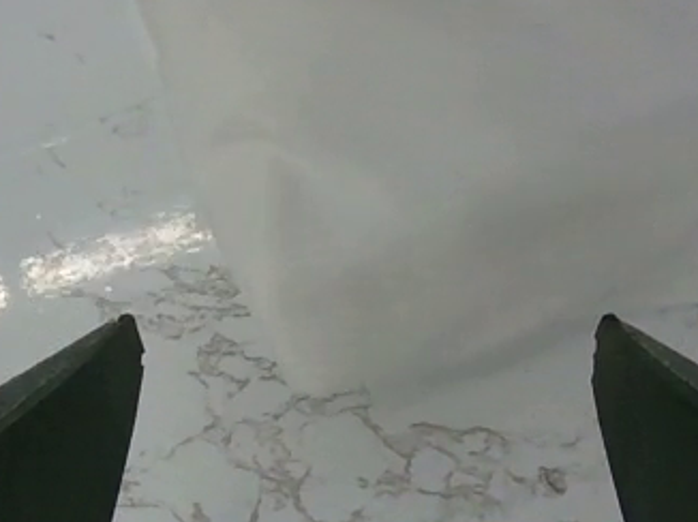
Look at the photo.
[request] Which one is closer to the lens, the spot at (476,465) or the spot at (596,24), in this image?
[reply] spot at (596,24)
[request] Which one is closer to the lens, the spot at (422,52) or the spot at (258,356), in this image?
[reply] spot at (422,52)
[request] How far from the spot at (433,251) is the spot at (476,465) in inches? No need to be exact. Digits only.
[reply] 3
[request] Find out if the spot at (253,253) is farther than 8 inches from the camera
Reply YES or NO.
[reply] YES.
